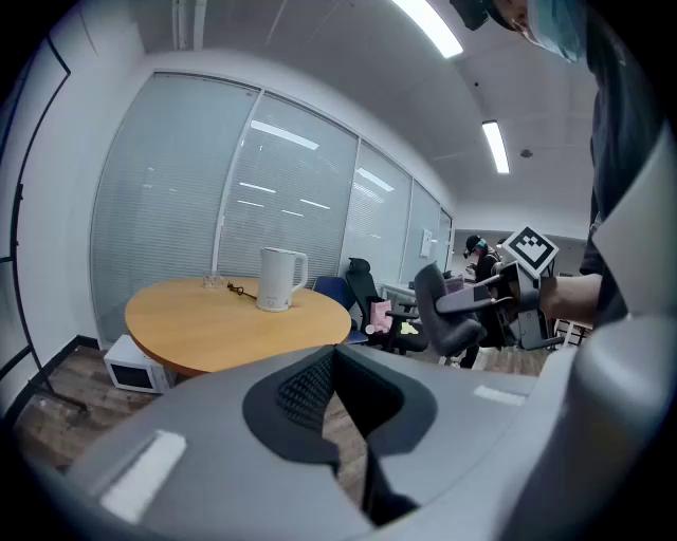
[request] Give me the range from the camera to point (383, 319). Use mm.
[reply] 1392
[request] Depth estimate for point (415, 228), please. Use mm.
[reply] 2359
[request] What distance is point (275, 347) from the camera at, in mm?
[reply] 389
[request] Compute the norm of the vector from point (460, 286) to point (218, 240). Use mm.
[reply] 1311
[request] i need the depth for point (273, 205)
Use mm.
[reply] 1167
